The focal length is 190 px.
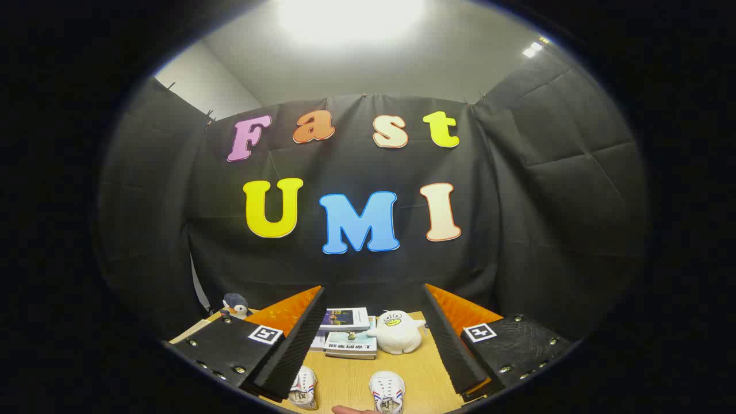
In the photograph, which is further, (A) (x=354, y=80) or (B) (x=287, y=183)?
(A) (x=354, y=80)

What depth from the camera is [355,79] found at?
1.976 m

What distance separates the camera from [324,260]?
33.70 inches

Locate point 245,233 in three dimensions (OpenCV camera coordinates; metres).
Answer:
(-0.699, 0.120, 0.849)

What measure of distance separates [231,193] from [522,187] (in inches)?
60.57

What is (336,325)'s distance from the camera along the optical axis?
56.1cm

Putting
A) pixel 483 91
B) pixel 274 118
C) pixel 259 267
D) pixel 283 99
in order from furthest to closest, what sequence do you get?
pixel 283 99, pixel 483 91, pixel 274 118, pixel 259 267

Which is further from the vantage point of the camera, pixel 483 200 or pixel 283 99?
pixel 283 99

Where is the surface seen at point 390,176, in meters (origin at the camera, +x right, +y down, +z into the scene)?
(0.078, -0.212, 0.907)

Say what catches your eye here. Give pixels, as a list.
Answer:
- pale wooden table (422,368)

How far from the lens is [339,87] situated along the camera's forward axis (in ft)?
6.935

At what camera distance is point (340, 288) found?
0.845 metres

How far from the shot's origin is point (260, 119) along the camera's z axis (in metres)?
0.932

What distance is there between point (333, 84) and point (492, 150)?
2500mm

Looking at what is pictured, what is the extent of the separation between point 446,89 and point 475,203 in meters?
2.142

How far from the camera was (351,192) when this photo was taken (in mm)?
894

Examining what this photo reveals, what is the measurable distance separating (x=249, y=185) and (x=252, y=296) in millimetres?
724

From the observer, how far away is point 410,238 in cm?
87.7
